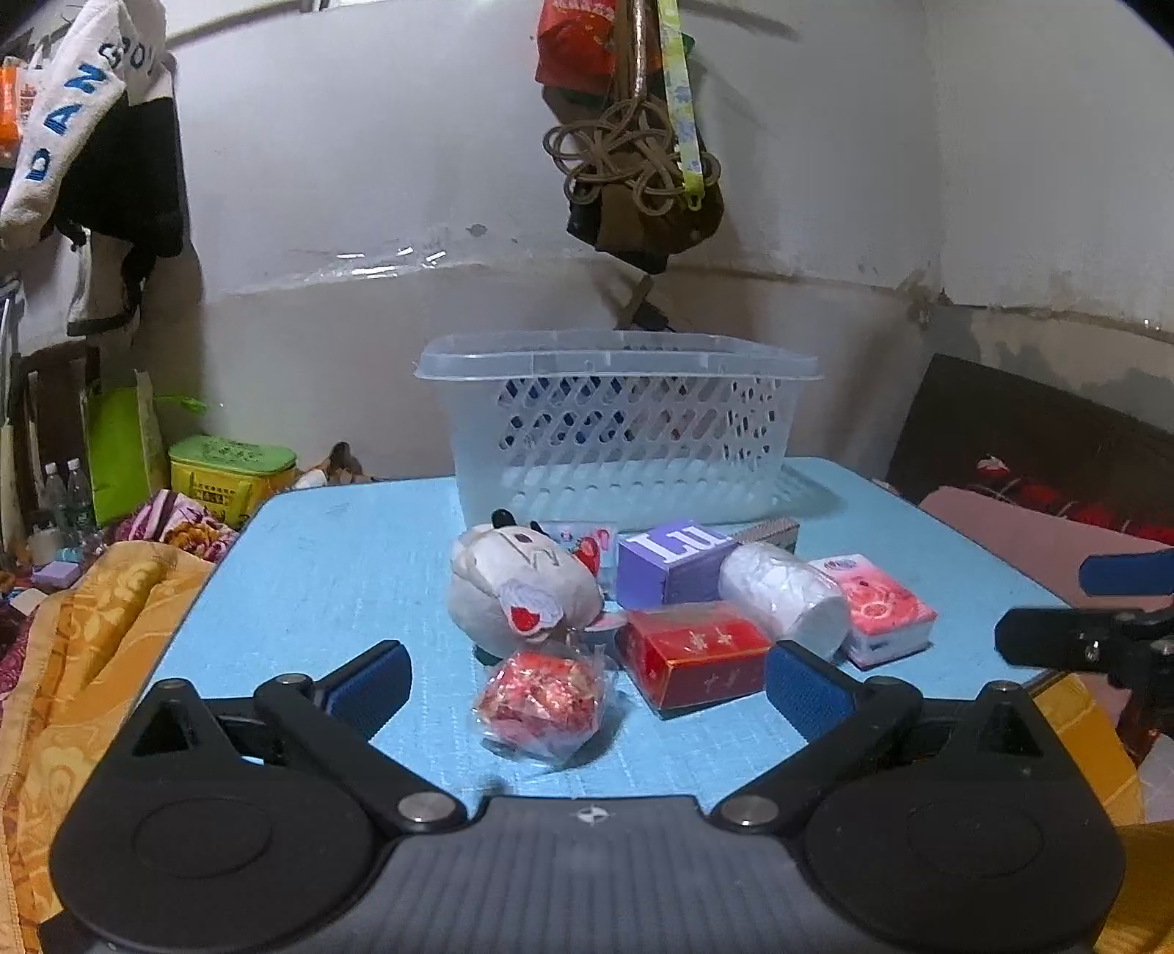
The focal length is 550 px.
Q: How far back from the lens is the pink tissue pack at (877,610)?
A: 24.5 centimetres
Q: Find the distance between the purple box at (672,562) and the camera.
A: 26.9 centimetres
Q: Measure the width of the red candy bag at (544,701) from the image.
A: 4.5 centimetres
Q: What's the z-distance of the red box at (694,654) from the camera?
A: 21.9 centimetres
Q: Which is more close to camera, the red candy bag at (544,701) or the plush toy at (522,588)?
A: the red candy bag
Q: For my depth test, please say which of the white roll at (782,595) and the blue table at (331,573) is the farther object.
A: the blue table
